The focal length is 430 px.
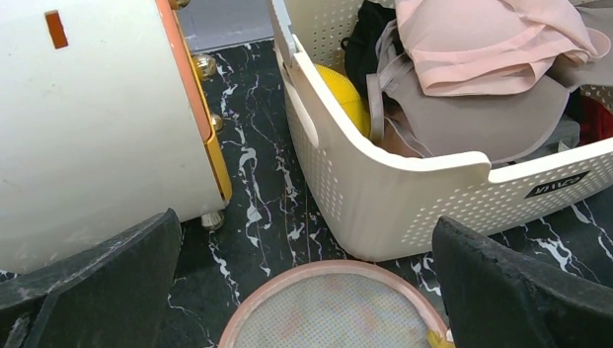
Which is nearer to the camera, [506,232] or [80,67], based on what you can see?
[80,67]

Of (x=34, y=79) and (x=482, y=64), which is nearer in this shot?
(x=34, y=79)

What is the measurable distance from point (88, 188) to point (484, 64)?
1.021 ft

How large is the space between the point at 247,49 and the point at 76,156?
364mm

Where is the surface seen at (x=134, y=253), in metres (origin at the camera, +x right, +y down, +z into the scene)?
(-0.046, 0.021, 0.114)

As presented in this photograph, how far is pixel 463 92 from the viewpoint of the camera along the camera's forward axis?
35.3 cm

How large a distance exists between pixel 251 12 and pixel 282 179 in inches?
9.89

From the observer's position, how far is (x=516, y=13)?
0.359m

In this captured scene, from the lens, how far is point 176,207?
12.42 inches

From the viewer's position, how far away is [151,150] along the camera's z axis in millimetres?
262

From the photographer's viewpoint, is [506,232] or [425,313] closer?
[425,313]

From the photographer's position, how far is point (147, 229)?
126mm

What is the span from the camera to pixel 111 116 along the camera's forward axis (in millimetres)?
243

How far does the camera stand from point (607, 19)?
402mm

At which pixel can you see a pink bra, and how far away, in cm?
(481, 32), 35.7 cm

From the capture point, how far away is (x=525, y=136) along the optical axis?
342mm

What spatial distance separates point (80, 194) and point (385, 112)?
24.2 centimetres

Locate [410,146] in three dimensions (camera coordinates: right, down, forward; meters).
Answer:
(0.084, -0.022, 0.346)
